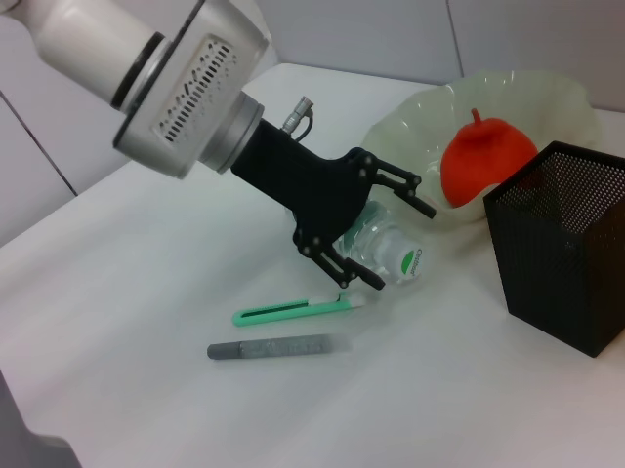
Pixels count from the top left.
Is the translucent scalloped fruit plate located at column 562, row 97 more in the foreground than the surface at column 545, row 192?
No
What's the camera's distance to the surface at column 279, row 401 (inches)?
18.0in
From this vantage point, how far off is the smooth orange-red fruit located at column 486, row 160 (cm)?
51.7cm
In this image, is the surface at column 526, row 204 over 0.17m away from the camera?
Yes
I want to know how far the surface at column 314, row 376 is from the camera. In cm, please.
46.3cm
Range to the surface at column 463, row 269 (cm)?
49.6cm
